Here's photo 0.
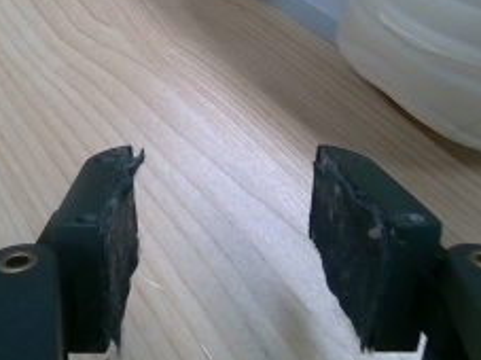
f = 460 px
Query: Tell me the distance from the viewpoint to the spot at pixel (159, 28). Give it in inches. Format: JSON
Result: {"estimate_in": 7.9}
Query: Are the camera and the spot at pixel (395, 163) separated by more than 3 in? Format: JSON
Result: {"estimate": true}
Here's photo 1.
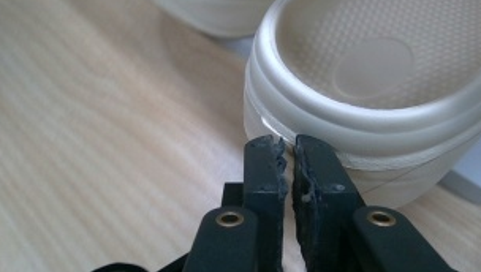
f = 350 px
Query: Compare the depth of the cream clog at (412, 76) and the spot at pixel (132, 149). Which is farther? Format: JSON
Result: {"estimate": "spot at pixel (132, 149)"}
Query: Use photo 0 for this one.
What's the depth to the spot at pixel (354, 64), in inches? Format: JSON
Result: {"estimate_in": 5.9}
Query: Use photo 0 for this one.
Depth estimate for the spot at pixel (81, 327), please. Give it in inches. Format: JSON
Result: {"estimate_in": 2.9}
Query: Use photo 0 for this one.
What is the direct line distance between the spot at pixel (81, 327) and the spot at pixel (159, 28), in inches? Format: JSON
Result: {"estimate_in": 6.1}
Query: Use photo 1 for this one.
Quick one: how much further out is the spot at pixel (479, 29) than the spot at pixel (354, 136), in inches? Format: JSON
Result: {"estimate_in": 1.0}
